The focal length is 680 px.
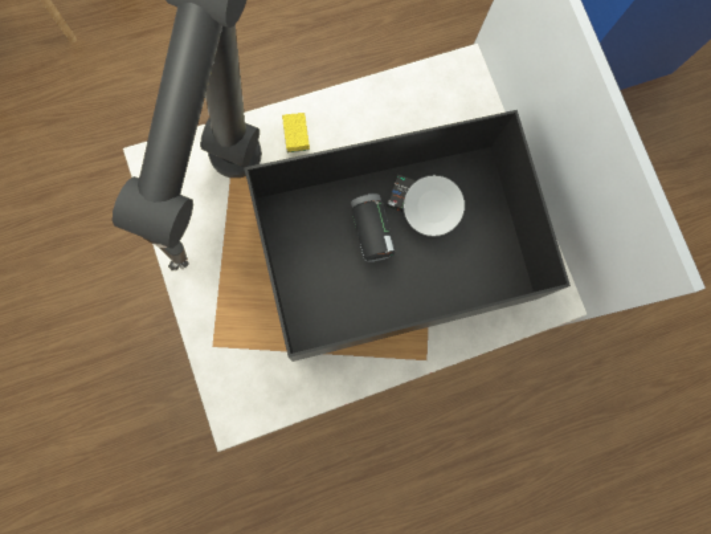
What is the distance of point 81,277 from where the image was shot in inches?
92.59

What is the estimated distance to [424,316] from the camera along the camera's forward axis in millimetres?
1599

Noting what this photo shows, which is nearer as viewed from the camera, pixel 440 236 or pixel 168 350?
pixel 440 236

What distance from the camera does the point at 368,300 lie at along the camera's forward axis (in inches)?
62.92

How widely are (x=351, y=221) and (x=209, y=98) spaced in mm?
458

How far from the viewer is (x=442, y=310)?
1603mm

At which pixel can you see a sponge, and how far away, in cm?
(295,131), 163.0 cm

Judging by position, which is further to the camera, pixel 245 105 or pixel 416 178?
pixel 245 105

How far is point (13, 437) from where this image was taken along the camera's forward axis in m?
2.253

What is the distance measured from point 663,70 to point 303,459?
1935 millimetres

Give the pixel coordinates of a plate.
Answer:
[433,206]

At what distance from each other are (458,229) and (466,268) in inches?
3.76

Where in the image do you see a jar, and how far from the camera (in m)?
(372, 228), 1.551 m

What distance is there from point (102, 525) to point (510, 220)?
5.287 feet

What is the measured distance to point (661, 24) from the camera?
6.620 ft

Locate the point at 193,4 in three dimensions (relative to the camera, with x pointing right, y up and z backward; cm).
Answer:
(-24.5, 39.9, -104.4)

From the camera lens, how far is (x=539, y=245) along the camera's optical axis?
4.958 ft

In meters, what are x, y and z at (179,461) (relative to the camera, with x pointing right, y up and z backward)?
(-0.573, -0.636, -2.266)

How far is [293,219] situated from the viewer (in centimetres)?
162.2

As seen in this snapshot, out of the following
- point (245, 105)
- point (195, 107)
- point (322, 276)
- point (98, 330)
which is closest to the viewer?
point (195, 107)
